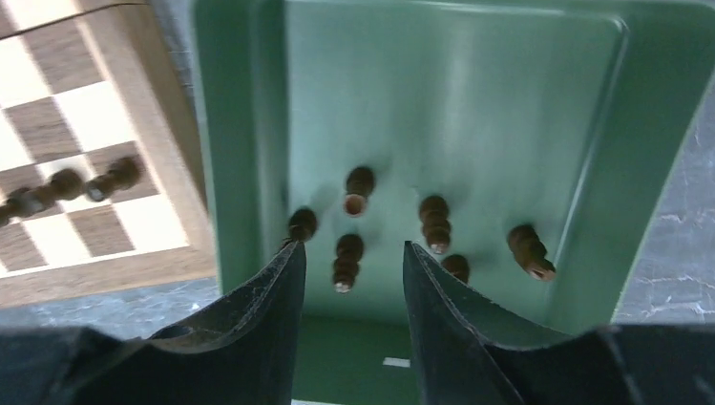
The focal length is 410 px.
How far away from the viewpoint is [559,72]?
0.19m

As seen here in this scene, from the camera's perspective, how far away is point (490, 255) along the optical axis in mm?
240

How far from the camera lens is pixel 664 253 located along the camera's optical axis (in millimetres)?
230

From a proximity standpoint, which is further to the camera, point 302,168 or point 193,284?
point 193,284

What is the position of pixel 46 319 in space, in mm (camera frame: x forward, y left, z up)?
(301, 230, -86)

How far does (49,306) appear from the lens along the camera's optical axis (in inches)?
11.61

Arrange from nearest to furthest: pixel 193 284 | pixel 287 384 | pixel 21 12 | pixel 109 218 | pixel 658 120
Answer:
pixel 287 384
pixel 658 120
pixel 21 12
pixel 109 218
pixel 193 284

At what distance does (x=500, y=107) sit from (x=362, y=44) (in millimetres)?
75

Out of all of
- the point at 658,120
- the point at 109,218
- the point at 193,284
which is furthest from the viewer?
the point at 193,284

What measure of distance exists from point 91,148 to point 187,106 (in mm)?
52

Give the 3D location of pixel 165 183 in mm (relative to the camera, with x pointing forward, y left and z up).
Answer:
(213, 100, 10)

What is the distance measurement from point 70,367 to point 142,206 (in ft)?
0.69

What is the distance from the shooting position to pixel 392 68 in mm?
201

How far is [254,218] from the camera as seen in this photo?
0.764ft

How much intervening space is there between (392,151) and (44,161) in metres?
0.18

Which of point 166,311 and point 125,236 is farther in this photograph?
point 166,311

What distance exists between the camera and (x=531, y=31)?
188mm

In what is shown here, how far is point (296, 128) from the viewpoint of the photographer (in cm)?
21.9

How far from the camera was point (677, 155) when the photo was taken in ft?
0.49

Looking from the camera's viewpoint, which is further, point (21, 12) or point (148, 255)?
point (148, 255)

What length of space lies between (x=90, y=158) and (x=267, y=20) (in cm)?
11.6

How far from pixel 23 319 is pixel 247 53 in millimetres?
273

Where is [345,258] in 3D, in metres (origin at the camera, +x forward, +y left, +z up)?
(0.225, 0.007, -0.031)
